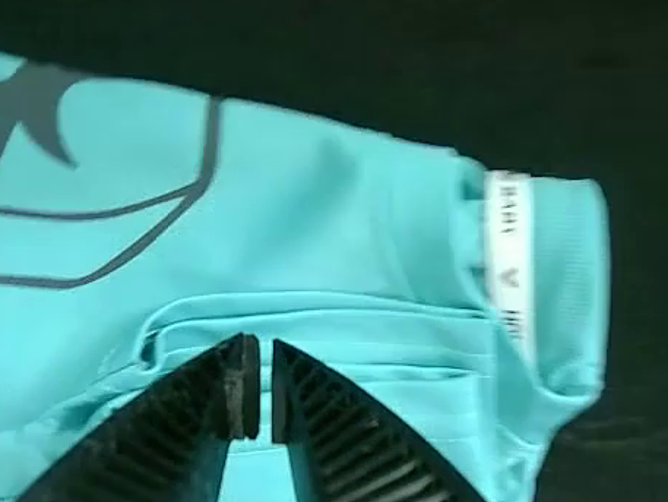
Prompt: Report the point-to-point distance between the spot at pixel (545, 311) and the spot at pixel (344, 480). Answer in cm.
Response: 11.0

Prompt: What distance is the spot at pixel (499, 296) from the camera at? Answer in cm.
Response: 18.1

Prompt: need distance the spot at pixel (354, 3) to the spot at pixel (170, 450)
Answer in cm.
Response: 14.0

